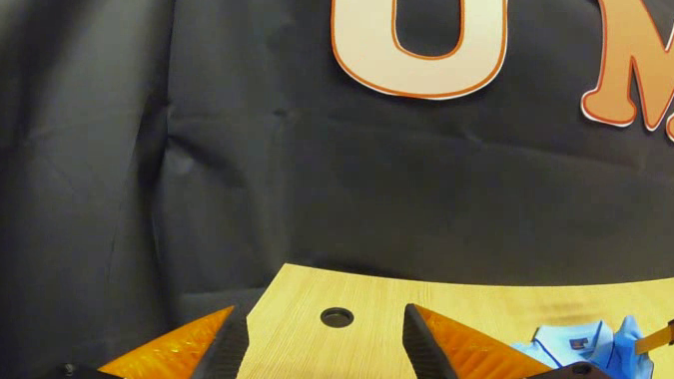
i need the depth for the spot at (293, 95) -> 20.8 inches
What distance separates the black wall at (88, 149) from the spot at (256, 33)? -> 13.9 inches
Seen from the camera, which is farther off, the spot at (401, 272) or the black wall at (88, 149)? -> the spot at (401, 272)
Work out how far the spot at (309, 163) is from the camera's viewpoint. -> 22.2 inches
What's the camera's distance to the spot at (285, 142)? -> 22.1 inches
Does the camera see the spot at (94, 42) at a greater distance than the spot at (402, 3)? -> no
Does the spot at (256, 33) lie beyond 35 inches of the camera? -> no
